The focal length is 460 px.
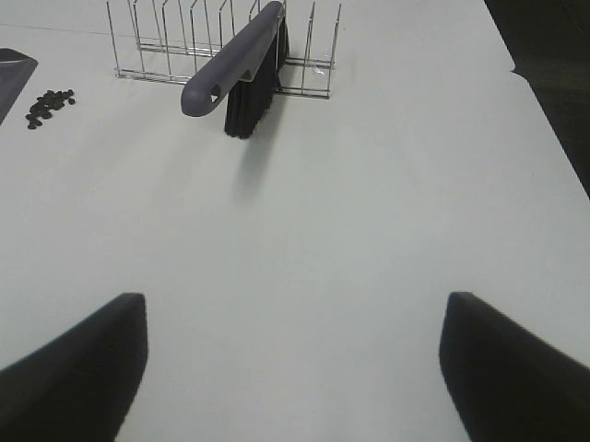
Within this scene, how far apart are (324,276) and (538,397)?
36.0 cm

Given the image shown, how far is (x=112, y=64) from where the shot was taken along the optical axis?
665 mm

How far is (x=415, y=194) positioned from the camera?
0.520m

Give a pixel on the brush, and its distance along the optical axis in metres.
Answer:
(234, 64), 0.451 metres

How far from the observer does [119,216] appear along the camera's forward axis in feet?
1.554

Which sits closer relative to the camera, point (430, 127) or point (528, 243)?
point (528, 243)

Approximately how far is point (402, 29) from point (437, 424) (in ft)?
2.102

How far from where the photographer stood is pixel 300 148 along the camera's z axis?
0.565 m

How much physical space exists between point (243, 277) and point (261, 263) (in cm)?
2.3

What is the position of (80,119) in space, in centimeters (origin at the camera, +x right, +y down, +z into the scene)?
(-26.7, -10.7, 57.8)

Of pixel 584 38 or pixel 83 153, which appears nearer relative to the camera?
pixel 83 153

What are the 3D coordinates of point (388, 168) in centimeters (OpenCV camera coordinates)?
(11.0, -4.3, 54.7)

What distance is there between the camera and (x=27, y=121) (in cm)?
56.9

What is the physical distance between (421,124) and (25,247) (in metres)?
0.477

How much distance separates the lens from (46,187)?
0.496 metres

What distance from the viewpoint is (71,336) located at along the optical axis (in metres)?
0.092

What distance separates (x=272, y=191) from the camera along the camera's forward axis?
0.512 m

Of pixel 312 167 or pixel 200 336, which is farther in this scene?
pixel 312 167
